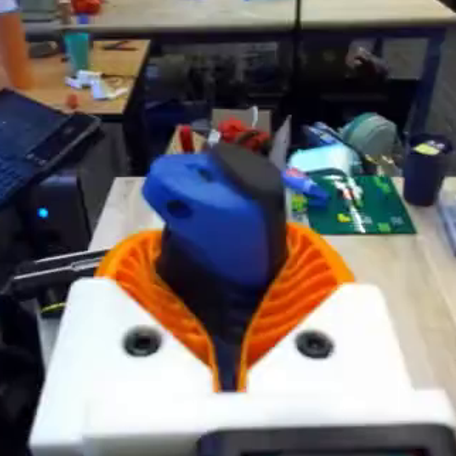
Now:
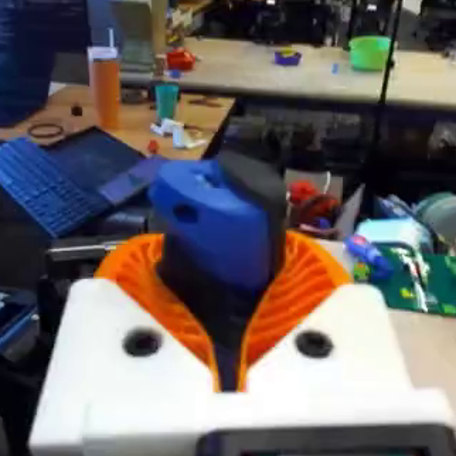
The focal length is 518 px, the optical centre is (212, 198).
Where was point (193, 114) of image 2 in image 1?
[109, 61]
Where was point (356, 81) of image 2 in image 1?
[269, 7]
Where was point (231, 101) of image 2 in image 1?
[146, 42]
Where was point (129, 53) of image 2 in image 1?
[28, 1]
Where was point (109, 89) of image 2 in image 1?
[14, 45]
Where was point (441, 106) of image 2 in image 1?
[354, 25]
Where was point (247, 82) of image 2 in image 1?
[159, 20]
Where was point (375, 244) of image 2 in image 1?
[309, 173]
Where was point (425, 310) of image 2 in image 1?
[362, 232]
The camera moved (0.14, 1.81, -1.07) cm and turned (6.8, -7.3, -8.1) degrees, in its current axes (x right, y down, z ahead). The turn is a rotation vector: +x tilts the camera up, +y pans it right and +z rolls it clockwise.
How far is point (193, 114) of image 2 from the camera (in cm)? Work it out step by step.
Same point in image 1: (109, 61)
Lens distortion: small
Without the rotation = (109, 61) rotated by (-6.8, 7.3, 8.1) degrees = (193, 118)
Disparity in y = 118 - 114 = 4 px, too small to triangulate
Estimated depth ≈ 185.5 cm
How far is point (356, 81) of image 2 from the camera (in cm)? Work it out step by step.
Same point in image 1: (269, 7)
Lens distortion: small
Without the rotation = (269, 7) rotated by (-6.8, 7.3, 8.1) degrees = (356, 85)
Disparity in y = 85 - 81 = 4 px, too small to triangulate
Estimated depth ≈ 232.8 cm
